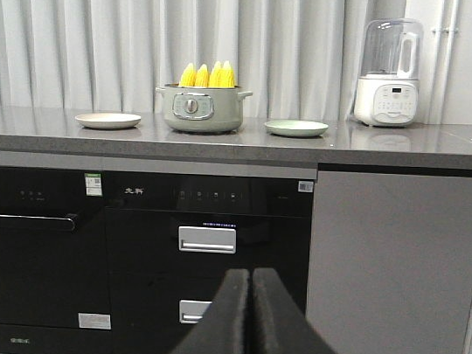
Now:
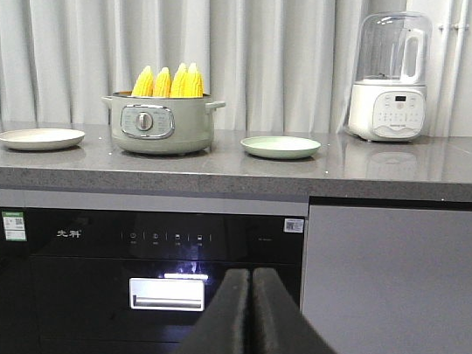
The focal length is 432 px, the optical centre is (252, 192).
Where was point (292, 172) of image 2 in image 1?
[305, 145]
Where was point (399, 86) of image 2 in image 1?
[395, 80]
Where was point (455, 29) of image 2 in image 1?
[446, 32]
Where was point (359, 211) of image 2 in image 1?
[356, 175]
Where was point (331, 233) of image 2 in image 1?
[334, 193]
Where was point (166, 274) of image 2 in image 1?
[206, 224]
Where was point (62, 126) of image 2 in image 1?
[117, 111]
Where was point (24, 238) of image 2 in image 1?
[100, 193]
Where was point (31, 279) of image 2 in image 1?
[104, 226]
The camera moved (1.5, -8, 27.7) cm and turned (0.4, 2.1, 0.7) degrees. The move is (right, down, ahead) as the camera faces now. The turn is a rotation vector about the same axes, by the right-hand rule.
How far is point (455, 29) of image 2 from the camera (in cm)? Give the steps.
Match in image 1: (446, 32)
Lens distortion: small
Without the rotation = (446, 32) rotated by (-0.4, -2.1, -0.7) degrees = (425, 36)
Shift in x = 425 - 455 = -30 px
Pixels from centre = 425 - 252 = 173 px
Depth = (focal length * move right - pixels from centre * move ahead) / shift = (432 * 1.5 - 173 * 27.7) / (-30) = (648 - 4792.1) / (-30) = -4144.1 / (-30) = 138.1 cm
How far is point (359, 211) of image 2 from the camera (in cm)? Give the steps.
Match in image 1: (356, 175)
Lens distortion: small
Without the rotation = (356, 175) rotated by (-0.4, -2.1, -0.7) degrees = (339, 177)
Shift in y = 177 - 211 = -34 px
Pixels from centre = 177 - 192 = -15 px
Depth = (focal length * move down - pixels from centre * move ahead) / shift = (432 * (-8) - (-15) * 27.7) / (-34) = (-3456 - (-415.5)) / (-34) = -3040.5 / (-34) = 89.4 cm
